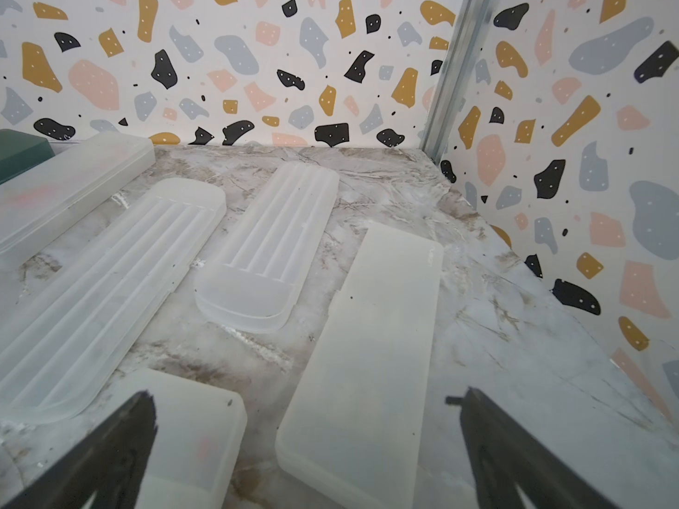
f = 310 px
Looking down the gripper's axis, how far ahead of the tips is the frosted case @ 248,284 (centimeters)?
13.3 centimeters

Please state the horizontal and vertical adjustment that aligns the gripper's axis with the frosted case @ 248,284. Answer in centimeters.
4.7 centimeters to the left and 5.4 centimeters down

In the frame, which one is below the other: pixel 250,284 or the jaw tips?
the jaw tips

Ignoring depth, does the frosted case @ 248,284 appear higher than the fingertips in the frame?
yes

